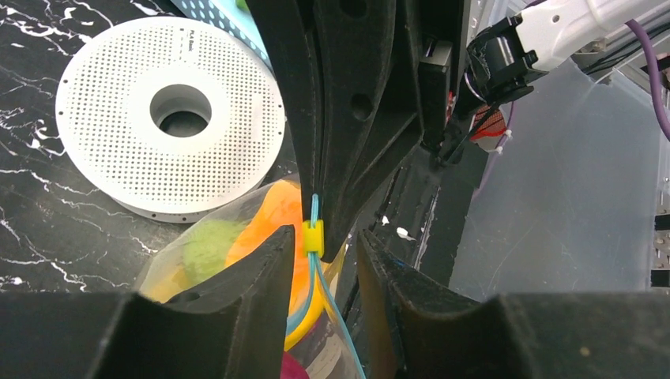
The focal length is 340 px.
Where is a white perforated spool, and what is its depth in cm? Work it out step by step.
Pixel: (173, 177)
Opposite edges: (78, 52), (261, 178)
Apparent size = √((261 - 78)² + (178 - 52)²) = 222 px
Physical size ≈ 19.7 cm
Distance = focal length × physical size / apparent size = 340 × 19.7 / 222 = 30.2 cm
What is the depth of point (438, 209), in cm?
47.1
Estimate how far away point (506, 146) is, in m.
0.54
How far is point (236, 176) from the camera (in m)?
0.33
